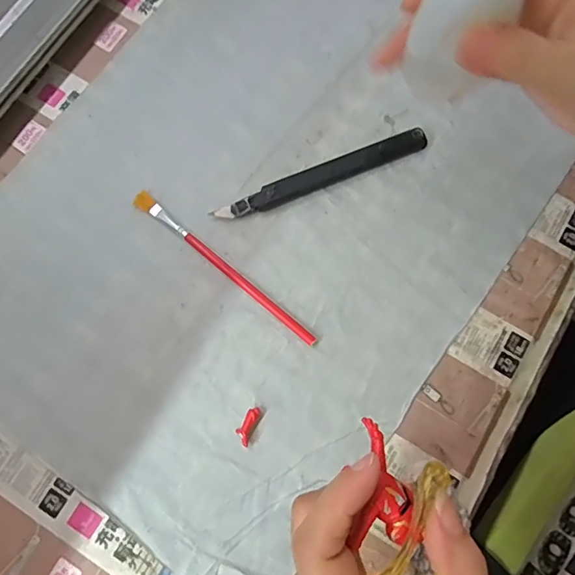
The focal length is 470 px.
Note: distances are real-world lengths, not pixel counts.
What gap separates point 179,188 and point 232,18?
0.461 ft

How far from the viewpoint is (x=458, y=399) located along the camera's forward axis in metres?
0.29

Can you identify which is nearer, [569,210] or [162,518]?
[162,518]

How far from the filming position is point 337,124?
1.089 feet

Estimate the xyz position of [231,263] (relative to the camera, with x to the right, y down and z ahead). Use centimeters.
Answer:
(-3.6, -1.6, 31.1)

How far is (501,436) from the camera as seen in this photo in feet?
0.96

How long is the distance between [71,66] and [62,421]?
0.25 meters

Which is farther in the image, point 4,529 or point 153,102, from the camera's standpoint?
point 153,102

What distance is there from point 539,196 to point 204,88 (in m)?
0.24

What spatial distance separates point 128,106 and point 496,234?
0.27 metres

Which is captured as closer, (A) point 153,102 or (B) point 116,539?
(B) point 116,539

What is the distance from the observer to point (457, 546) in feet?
0.56

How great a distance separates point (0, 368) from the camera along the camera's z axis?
29.8 centimetres

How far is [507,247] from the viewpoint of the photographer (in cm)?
31.0

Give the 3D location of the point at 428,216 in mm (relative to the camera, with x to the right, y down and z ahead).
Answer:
(95, -48, 317)

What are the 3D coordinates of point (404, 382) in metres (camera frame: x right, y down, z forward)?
(0.072, 0.058, 0.292)

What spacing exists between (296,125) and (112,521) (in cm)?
27.8

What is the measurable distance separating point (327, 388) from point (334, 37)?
25.4cm

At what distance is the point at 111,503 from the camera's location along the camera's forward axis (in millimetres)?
280

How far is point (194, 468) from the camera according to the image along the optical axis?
0.28m

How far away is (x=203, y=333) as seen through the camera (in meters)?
0.30
